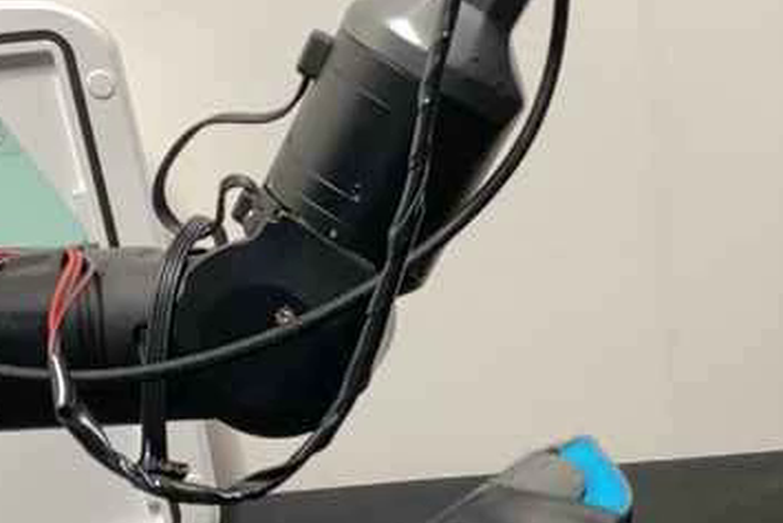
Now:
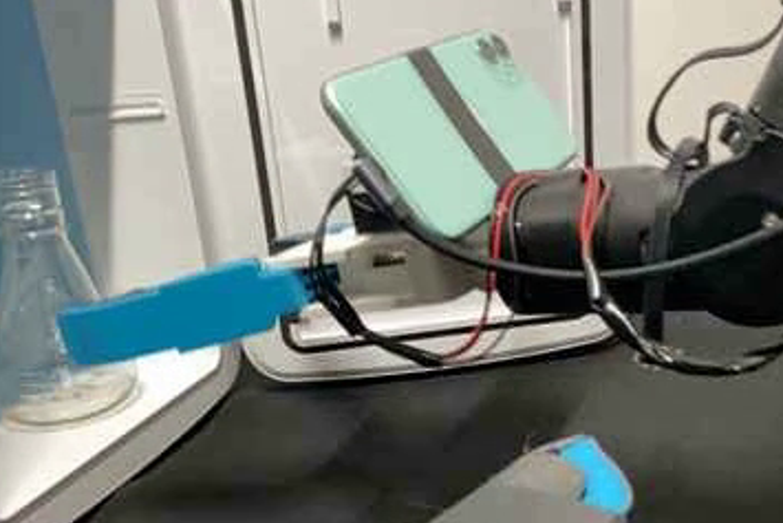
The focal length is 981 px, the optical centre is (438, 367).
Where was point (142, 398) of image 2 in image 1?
out of view
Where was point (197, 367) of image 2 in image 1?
out of view
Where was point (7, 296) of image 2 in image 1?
out of view
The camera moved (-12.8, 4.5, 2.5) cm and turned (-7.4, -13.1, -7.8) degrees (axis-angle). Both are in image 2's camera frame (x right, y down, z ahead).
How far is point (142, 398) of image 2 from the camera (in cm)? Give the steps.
In image 1: out of view, so can't triangulate
Estimated depth ≈ 57.9 cm
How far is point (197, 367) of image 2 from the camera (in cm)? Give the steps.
In image 1: out of view, so can't triangulate
Estimated depth ≈ 61.8 cm
